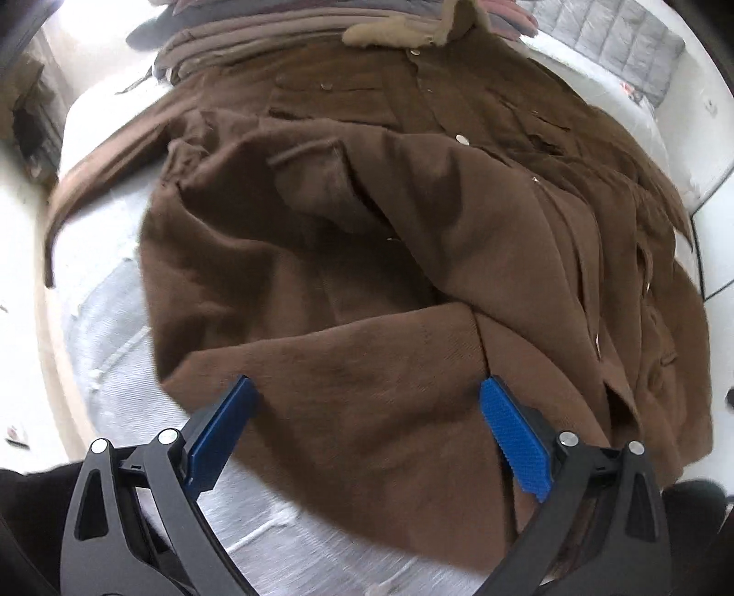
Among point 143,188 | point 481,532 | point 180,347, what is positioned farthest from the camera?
point 143,188

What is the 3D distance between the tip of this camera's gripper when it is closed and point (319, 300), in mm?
59

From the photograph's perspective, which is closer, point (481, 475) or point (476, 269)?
point (481, 475)

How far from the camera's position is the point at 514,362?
0.114 metres

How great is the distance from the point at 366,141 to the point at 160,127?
0.866 ft

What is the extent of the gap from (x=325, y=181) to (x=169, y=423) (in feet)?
0.571

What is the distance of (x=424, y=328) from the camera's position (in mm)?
130

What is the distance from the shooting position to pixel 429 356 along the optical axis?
0.123 metres

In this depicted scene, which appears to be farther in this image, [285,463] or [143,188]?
[143,188]

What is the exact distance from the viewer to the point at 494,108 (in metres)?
0.274

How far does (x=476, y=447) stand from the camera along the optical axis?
0.354 ft

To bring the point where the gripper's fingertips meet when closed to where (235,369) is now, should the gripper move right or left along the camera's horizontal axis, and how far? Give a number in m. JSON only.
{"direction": "left", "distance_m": 0.065}

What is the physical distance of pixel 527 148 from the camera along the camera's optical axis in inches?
9.33

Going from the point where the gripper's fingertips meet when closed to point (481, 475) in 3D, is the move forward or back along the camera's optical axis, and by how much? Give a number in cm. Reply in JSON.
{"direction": "back", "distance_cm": 2.9}

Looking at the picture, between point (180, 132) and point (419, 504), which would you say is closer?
point (419, 504)

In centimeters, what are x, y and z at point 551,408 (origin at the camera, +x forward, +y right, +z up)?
(9.6, 7.8, -4.4)

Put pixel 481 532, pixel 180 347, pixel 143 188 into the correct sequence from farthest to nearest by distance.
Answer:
pixel 143 188, pixel 180 347, pixel 481 532

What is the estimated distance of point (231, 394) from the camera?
96 mm

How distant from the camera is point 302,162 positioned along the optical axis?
14.2 cm

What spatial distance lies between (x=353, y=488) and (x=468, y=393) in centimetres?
7.0

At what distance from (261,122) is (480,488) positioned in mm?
293

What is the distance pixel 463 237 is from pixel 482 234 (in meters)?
0.010

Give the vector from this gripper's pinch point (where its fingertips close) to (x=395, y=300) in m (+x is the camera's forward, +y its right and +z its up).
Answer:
(0.035, 0.017, 0.037)

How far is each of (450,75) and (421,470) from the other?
45.2cm

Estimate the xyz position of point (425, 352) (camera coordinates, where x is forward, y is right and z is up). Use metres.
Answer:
(0.124, 0.026, -0.022)

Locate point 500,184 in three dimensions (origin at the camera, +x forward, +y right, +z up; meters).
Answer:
(0.130, 0.071, 0.064)

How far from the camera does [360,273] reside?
171 millimetres
